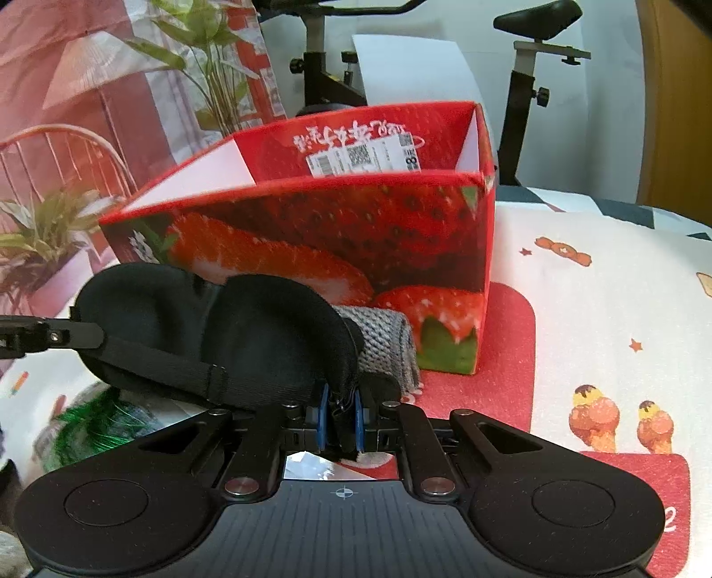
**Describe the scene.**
A black gripper holds a padded black item that looks like an eye mask above a table with a printed cloth. Behind it are an open box and a rolled grey textured cloth. An exercise bike and a pale wall are visible in the background.

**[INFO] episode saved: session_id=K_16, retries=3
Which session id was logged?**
K_16

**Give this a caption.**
A robot gripper holds a soft black mask in front of an open red box.

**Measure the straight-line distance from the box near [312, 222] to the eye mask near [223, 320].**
7.4 centimetres.

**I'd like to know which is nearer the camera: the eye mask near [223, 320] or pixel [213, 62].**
The eye mask near [223, 320].

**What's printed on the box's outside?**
Strawberries

